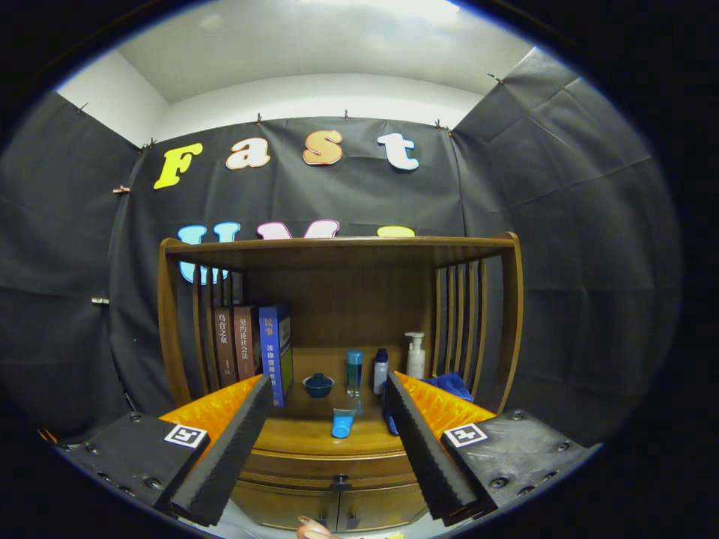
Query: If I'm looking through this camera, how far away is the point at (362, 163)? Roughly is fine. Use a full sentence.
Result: In this image, the depth of the point at (362, 163) is roughly 119cm.
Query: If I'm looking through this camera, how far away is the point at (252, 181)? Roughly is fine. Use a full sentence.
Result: In this image, the depth of the point at (252, 181) is roughly 112cm.
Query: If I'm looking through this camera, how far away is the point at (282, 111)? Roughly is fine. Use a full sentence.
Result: In this image, the depth of the point at (282, 111) is roughly 124cm.
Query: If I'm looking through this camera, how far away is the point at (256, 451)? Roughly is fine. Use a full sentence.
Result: In this image, the depth of the point at (256, 451) is roughly 26cm.
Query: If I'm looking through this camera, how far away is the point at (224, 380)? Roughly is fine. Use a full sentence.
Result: In this image, the depth of the point at (224, 380) is roughly 42cm.
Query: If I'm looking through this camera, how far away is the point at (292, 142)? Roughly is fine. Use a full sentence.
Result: In this image, the depth of the point at (292, 142) is roughly 118cm.
